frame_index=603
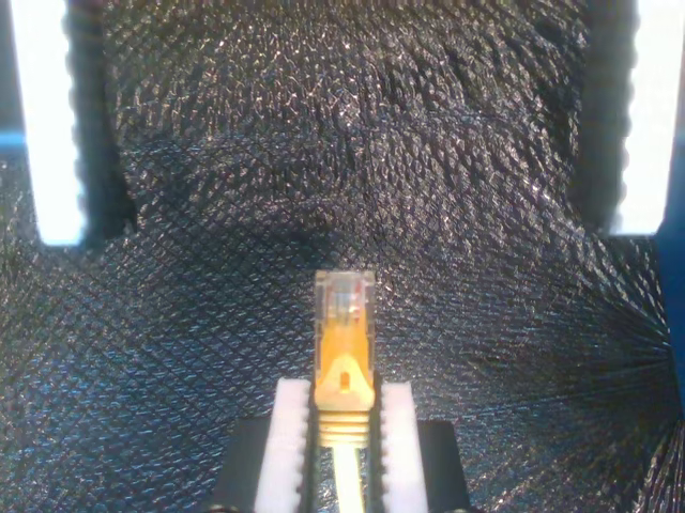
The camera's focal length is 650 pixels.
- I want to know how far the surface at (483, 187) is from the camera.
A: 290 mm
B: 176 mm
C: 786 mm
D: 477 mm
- D: 477 mm
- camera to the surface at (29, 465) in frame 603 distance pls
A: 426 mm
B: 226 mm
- A: 426 mm
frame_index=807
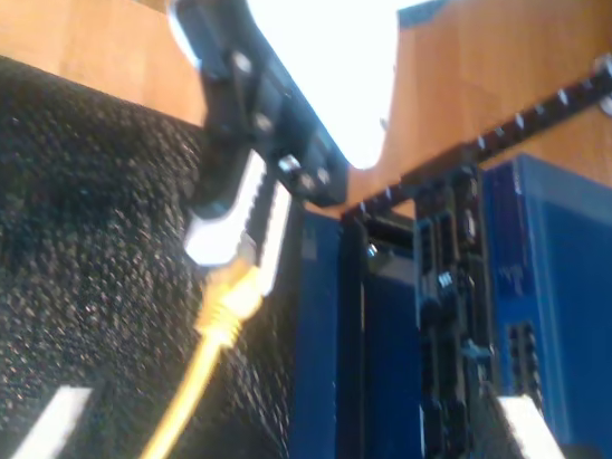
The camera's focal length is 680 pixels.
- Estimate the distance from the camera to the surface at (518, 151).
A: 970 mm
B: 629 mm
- B: 629 mm
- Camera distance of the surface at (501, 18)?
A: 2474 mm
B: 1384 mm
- A: 2474 mm
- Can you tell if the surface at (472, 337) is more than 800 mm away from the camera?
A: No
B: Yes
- A: No
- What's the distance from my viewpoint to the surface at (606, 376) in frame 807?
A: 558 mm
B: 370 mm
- A: 558 mm
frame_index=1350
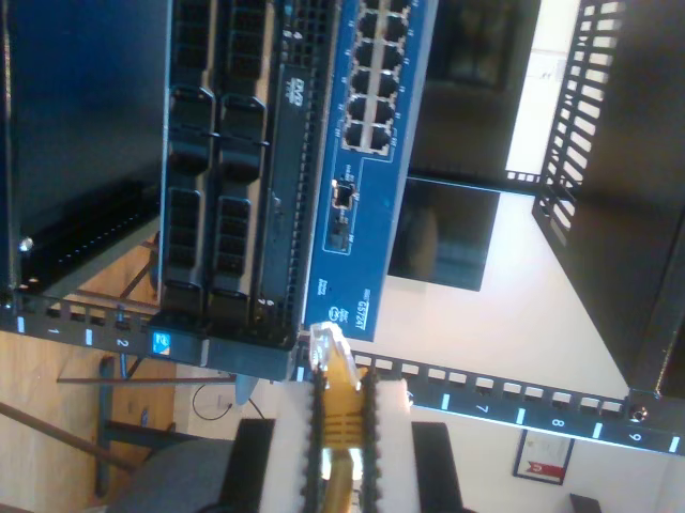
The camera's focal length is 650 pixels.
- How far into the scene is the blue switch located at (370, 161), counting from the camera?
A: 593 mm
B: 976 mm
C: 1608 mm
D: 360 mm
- D: 360 mm
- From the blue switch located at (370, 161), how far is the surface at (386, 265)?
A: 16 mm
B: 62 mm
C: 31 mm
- B: 62 mm
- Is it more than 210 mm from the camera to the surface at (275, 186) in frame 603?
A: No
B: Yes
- B: Yes
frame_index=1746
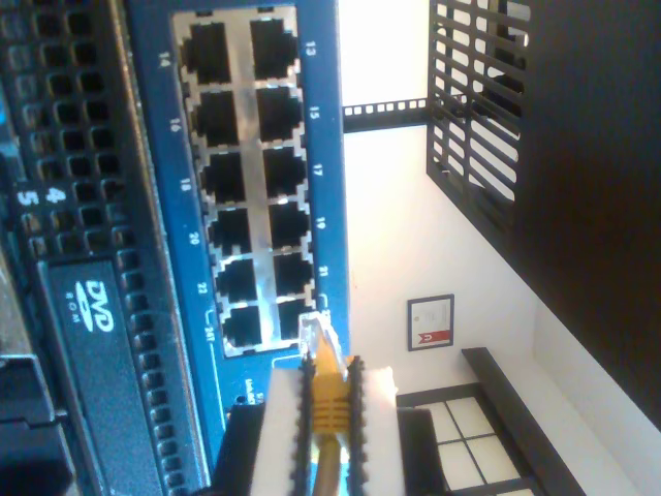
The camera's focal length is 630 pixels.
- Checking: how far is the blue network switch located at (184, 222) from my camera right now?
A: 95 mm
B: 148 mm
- B: 148 mm
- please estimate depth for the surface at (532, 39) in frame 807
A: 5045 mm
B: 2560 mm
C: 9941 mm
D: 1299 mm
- B: 2560 mm
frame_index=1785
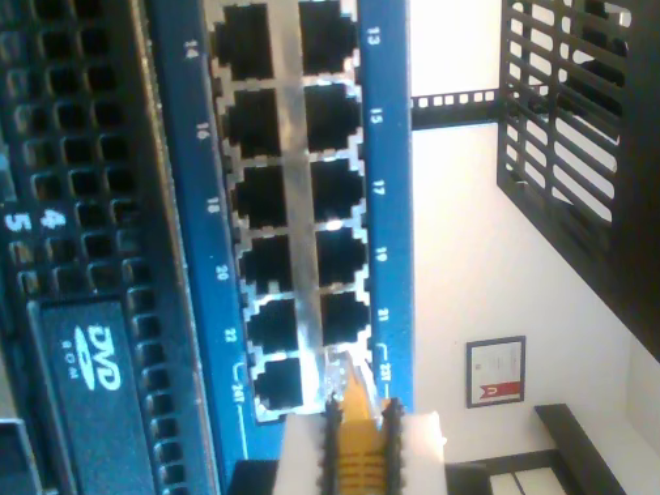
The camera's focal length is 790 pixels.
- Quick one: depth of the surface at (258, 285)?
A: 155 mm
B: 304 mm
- A: 155 mm
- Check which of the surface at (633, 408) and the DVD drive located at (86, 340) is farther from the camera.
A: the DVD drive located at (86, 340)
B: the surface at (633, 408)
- B: the surface at (633, 408)
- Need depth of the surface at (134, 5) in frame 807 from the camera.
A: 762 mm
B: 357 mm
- A: 762 mm
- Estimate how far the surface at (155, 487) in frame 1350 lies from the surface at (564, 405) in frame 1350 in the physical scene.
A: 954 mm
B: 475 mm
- A: 954 mm
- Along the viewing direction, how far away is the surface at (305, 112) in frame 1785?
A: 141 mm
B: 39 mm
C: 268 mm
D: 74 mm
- A: 141 mm
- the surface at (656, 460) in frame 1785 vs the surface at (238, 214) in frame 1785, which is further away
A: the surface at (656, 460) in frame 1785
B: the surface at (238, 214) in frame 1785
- A: the surface at (656, 460) in frame 1785
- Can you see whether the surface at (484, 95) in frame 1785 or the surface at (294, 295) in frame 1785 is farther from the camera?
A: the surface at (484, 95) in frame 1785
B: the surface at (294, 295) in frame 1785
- A: the surface at (484, 95) in frame 1785
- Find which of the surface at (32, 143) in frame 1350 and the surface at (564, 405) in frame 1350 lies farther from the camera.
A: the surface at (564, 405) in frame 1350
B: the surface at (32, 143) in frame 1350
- B: the surface at (32, 143) in frame 1350
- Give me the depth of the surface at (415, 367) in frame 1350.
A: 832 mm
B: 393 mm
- B: 393 mm
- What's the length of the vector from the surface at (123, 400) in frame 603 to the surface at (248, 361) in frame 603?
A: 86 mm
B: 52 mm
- A: 86 mm
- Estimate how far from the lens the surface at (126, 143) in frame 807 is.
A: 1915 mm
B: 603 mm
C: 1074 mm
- B: 603 mm
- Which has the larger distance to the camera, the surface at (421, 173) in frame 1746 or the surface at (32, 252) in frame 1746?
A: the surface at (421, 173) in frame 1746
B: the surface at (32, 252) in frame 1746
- A: the surface at (421, 173) in frame 1746
